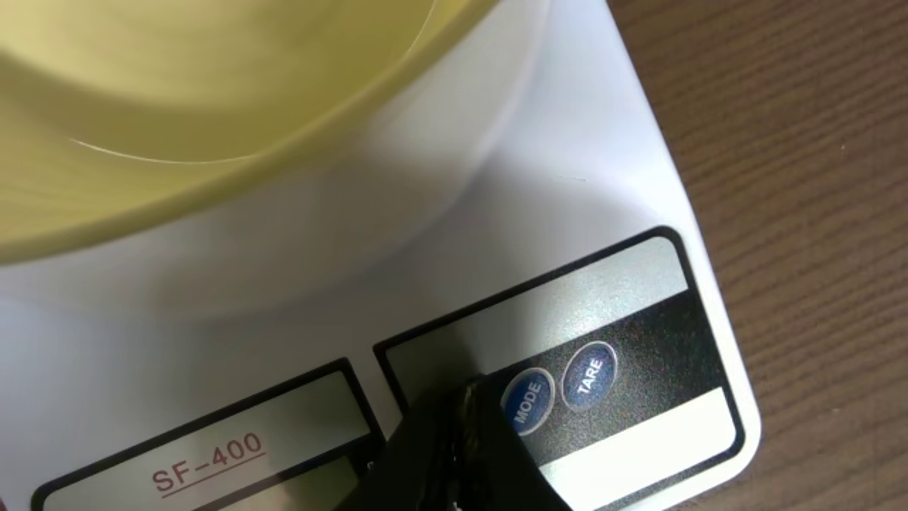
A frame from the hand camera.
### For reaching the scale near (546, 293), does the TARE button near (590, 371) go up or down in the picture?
Up.

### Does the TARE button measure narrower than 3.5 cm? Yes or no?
Yes.

